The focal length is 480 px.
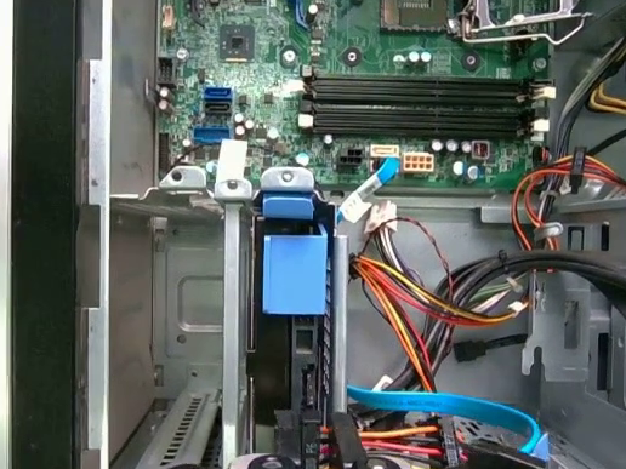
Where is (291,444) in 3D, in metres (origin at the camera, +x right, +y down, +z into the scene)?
(-0.006, 0.057, 0.128)

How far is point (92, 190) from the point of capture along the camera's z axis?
0.14m

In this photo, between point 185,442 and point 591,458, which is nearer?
point 185,442

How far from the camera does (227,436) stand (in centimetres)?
16.0

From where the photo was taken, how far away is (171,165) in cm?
28.8

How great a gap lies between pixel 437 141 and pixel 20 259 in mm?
239

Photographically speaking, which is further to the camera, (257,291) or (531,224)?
(531,224)

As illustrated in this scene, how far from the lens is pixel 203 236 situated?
12.12 inches

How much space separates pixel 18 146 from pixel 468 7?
10.73 inches

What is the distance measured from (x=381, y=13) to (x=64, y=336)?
0.859ft

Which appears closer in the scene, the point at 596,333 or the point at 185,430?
the point at 185,430

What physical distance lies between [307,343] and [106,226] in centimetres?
7.7

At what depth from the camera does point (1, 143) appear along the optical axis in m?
0.30

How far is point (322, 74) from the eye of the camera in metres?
0.29

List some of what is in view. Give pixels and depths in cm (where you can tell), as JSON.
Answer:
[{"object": "disk", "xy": [295, 350], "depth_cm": 16.3}, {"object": "blue data cable", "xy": [449, 409]}]

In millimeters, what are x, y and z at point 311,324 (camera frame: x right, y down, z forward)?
(-1, 31, 163)

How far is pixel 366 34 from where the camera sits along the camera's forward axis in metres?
0.30

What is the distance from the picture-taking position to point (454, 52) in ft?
1.01
